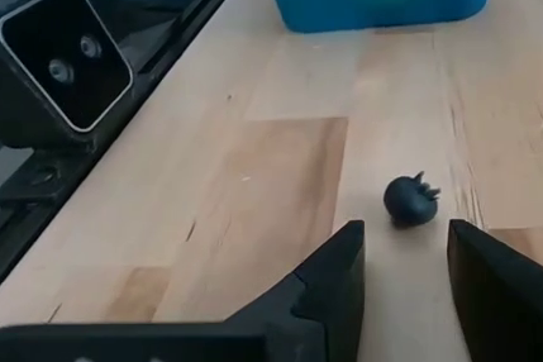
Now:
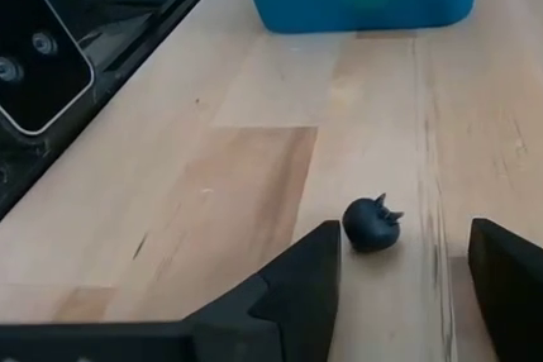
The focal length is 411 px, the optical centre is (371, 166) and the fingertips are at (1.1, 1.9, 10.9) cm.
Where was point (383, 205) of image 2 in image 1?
[422, 182]
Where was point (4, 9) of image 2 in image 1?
[56, 15]
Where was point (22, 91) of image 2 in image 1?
[72, 92]
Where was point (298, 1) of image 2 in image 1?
[319, 1]
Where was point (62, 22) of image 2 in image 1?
[104, 26]
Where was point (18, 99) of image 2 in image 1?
[70, 98]
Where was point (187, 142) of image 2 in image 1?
[224, 135]
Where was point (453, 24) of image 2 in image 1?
[469, 18]
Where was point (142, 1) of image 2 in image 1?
[167, 7]
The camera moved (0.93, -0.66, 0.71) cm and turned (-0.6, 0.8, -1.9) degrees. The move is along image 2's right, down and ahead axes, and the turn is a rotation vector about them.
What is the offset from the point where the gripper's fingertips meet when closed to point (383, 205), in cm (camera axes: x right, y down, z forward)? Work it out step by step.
In image 1: (422, 182)
Lens distortion: small
Without the rotation = (422, 182) rotated by (0.6, -0.8, 1.9) degrees = (416, 179)
Parallax in x = 416 − 383 = 33 px
Pixels from centre = 416 − 371 = 45 px
Depth = (focal length × move right − pixels from centre × move ahead) / parallax = (411 × 0.93 − 45 × 0.71) / 33 = (382.23 − 31.95) / 33 = 350.28 / 33 = 10.6 cm
Right of the camera = (x − centre x) × depth / focal length = (383 − 371) × 10.6 / 411 = 0.3 cm
Down from the camera = (y − centre y) × depth / focal length = (205 − 166) × 10.6 / 411 = 1.0 cm
Offset = (right, down, depth) − fingertips = (0.3, 1.0, 10.6) − (1.1, 1.9, 10.9) = (-0.8, -0.9, -0.3) cm
Would the fingertips close on that exact spot? yes
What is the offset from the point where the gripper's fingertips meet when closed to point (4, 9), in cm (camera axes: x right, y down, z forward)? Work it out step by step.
In image 1: (56, 15)
Lens distortion: small
Without the rotation = (56, 15) rotated by (0.6, -0.8, 1.9) degrees = (51, -2)
Parallax in x = 51 − 4 = 47 px
Pixels from centre = 51 − 371 = -320 px
Depth = (focal length × move right − pixels from centre × move ahead) / parallax = (411 × 0.93 − (-320) × 0.71) / 47 = (382.23 − (-227.2)) / 47 = 609.43 / 47 = 13.0 cm
Right of the camera ≈ -11.8 cm
Down from the camera ≈ -5.0 cm
Offset = (right, down, depth) − fingertips = (-11.8, -5.0, 13.0) − (1.1, 1.9, 10.9) = (-12.9, -6.9, 2.1) cm
Would the fingertips close on that exact spot? no
